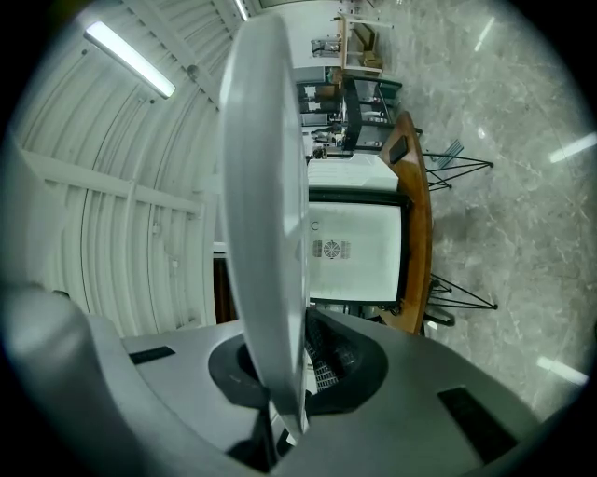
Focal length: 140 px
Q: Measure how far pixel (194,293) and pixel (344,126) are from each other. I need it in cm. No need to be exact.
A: That's roughly 271 centimeters.
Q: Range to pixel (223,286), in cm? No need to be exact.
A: Somewhere near 196 centimeters.
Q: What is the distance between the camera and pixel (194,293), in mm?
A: Its depth is about 1519 millimeters.
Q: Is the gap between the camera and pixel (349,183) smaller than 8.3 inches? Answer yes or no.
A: no
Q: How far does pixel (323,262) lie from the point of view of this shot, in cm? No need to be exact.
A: I'd estimate 70 centimeters.
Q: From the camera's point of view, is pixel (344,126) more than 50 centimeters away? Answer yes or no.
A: yes
